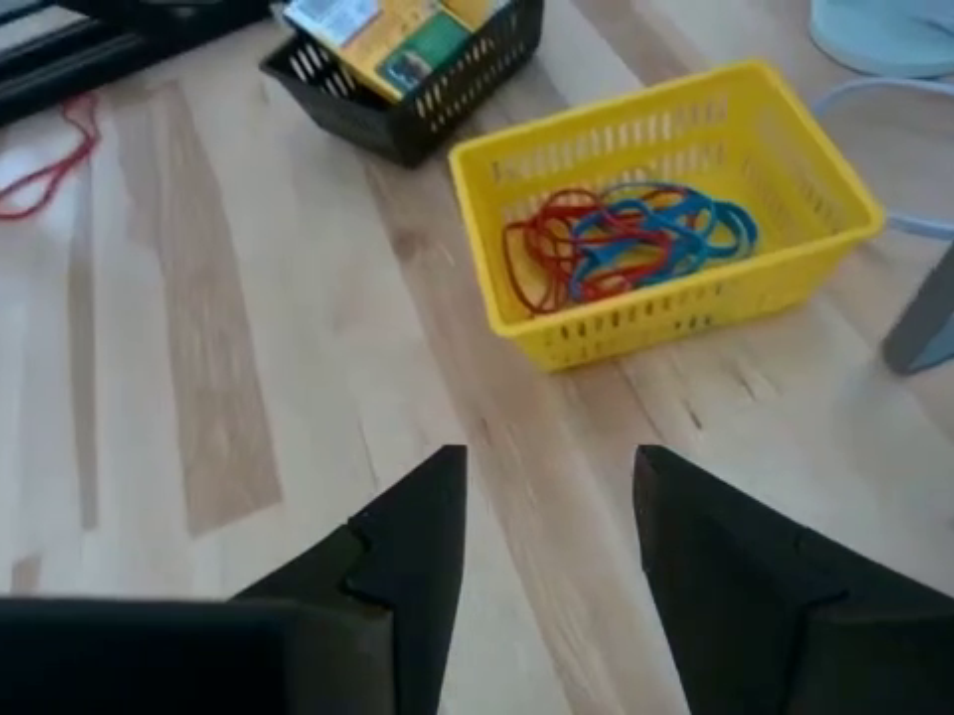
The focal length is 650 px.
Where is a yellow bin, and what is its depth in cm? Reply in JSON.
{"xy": [716, 132], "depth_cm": 31.9}
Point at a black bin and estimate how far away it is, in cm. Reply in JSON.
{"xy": [398, 130], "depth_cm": 35.0}
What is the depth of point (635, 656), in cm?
23.3
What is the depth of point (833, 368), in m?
0.274
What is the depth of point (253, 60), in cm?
48.2
